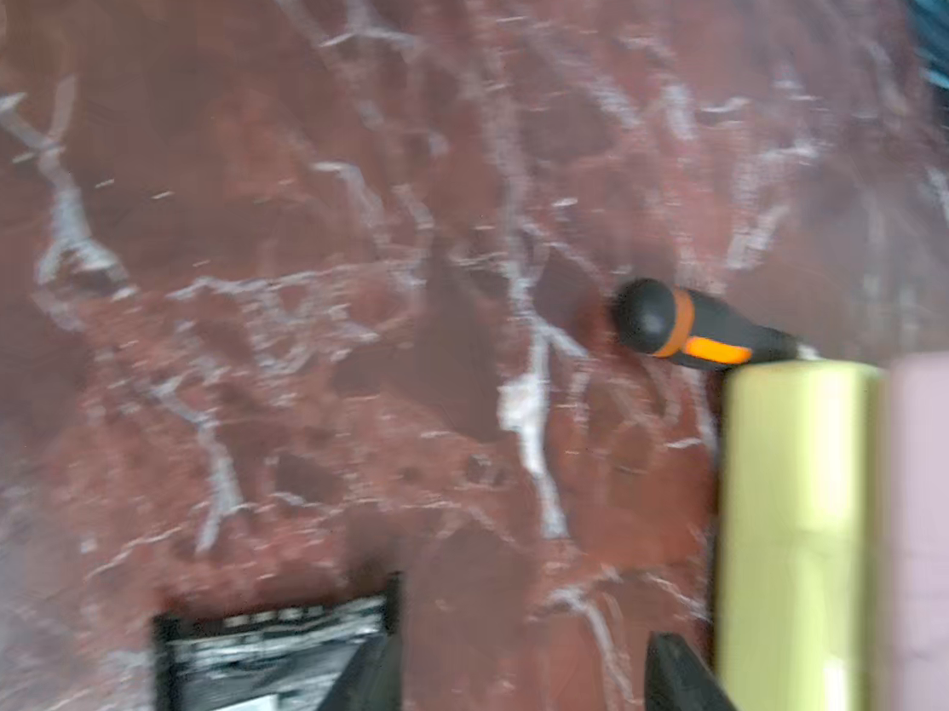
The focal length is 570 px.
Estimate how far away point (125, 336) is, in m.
0.181
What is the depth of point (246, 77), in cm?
20.8
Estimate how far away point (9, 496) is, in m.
0.163
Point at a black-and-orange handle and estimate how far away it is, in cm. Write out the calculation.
Location: (679, 325)
Endpoints: (694, 366), (715, 299)
Apparent size = √((715 - 694)² + (366 - 299)²) = 70 px
Physical size ≈ 3.1 cm
Distance = focal length × physical size / apparent size = 570 × 3.1 / 70 = 25.2 cm
